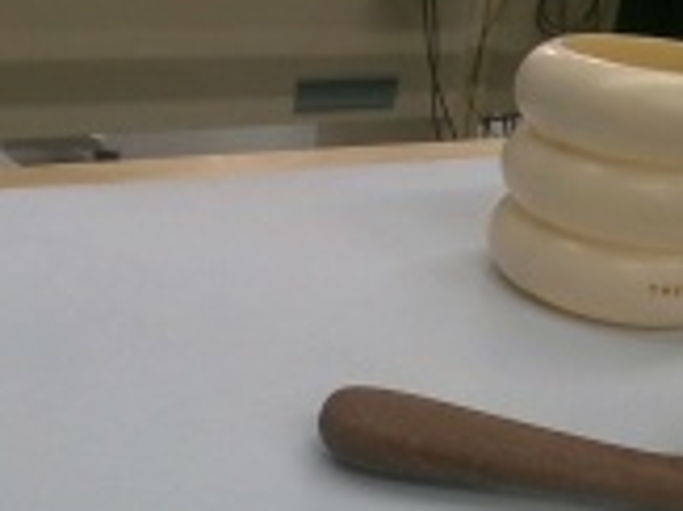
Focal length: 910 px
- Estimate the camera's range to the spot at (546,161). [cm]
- In this image, the depth of the spot at (546,161) is roughly 36.9 cm.
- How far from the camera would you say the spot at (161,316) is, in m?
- The z-distance from the camera to the spot at (161,316) is 0.339 m.
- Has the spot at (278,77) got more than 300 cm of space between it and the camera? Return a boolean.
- False
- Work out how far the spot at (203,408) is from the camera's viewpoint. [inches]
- The spot at (203,408) lies at roughly 11.3 in from the camera.
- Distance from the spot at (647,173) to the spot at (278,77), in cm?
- The segment joining the spot at (278,77) and the spot at (647,173) has a length of 133.3 cm.
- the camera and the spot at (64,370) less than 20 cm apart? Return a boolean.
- False
